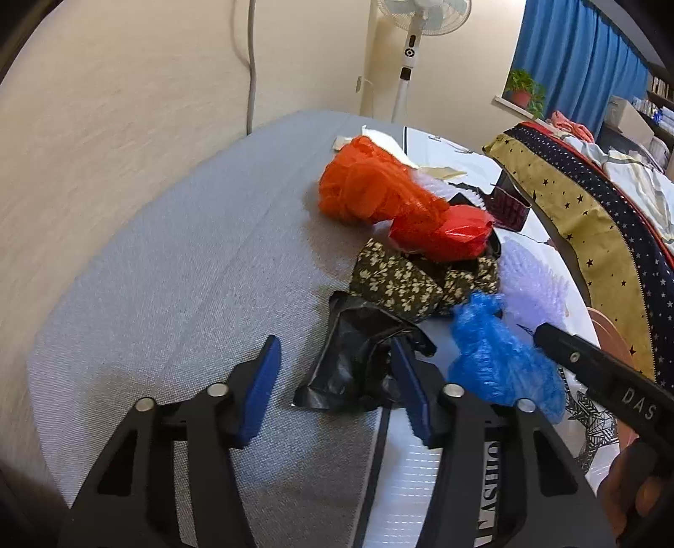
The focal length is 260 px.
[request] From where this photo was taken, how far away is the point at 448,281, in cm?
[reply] 15.6 cm from the camera.
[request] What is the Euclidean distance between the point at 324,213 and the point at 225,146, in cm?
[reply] The distance is about 20.6 cm.
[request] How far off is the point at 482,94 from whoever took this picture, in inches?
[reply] Its depth is about 41.4 in.
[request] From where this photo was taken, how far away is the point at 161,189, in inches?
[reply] The point at 161,189 sits about 8.6 in away.
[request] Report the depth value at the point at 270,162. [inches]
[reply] 11.2 in or so.
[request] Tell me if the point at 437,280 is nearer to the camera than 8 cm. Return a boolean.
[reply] false
